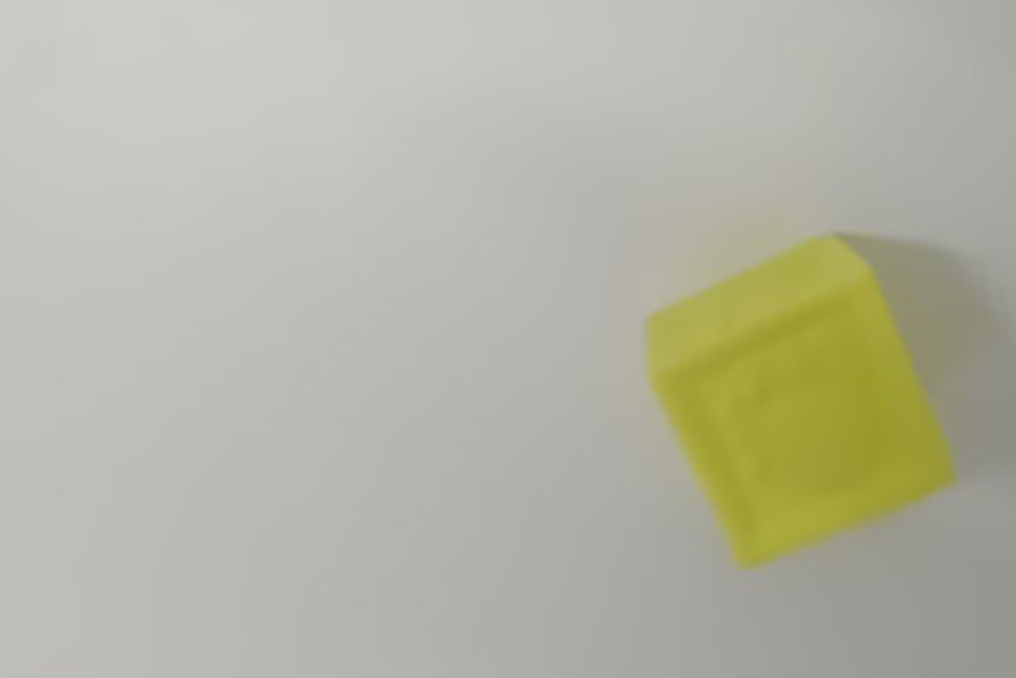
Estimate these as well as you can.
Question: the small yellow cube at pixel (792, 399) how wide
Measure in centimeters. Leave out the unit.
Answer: 5.3

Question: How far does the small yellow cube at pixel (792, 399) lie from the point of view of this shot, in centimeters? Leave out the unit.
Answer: 28.4

